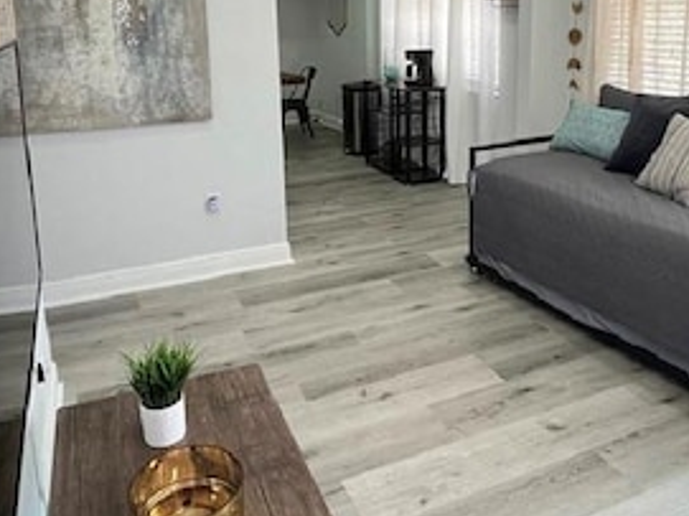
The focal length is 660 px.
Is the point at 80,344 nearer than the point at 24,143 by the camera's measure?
No

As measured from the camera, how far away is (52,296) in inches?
137

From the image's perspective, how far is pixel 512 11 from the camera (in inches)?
180

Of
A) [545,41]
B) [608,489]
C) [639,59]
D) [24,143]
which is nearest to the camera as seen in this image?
[24,143]

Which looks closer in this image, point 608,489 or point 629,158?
point 608,489

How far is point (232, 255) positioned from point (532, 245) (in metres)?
1.70

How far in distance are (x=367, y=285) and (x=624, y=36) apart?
2.04 m

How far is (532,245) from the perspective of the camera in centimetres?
315

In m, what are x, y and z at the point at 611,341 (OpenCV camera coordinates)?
(1.16, 0.33, 2.91)

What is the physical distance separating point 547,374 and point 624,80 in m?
1.93

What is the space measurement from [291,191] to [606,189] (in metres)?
2.99

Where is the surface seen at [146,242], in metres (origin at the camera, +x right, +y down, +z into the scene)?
(-1.07, -0.12, 3.65)

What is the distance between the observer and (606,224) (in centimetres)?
271

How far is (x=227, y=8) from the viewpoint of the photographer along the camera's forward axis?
3376 mm

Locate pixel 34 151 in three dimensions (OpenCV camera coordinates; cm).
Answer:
(-151, -55, 321)

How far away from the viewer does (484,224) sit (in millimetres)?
3500

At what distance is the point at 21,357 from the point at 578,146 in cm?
303

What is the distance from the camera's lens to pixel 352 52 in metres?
7.34

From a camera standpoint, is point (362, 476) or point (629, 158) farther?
point (629, 158)

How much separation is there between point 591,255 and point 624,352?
42 cm

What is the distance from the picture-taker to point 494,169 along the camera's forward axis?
3396 millimetres

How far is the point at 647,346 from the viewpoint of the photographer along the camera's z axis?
2669 mm

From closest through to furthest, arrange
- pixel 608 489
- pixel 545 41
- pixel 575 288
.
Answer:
pixel 608 489, pixel 575 288, pixel 545 41
